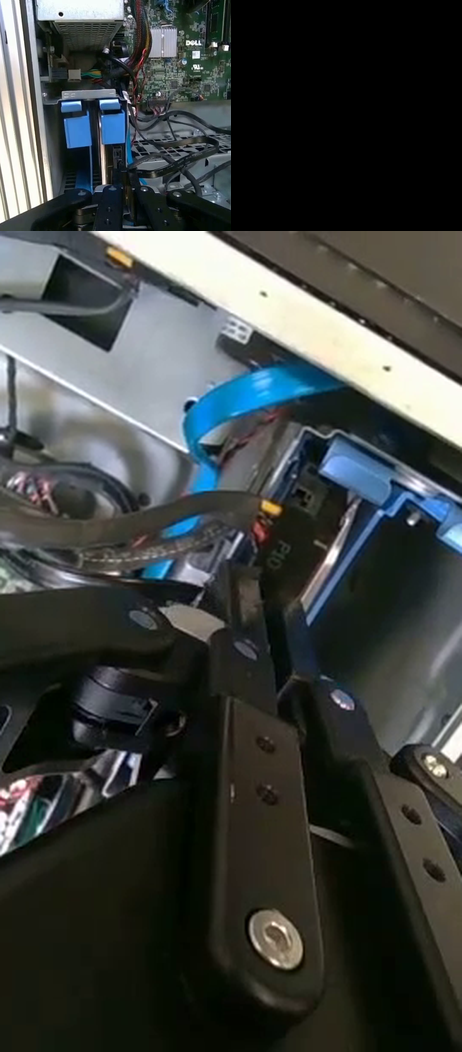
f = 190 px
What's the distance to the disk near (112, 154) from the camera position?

Approximately 17.6 cm

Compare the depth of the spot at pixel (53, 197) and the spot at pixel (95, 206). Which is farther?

The spot at pixel (53, 197)

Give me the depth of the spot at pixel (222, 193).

Approximately 24.3 cm

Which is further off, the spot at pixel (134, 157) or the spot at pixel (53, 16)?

The spot at pixel (134, 157)

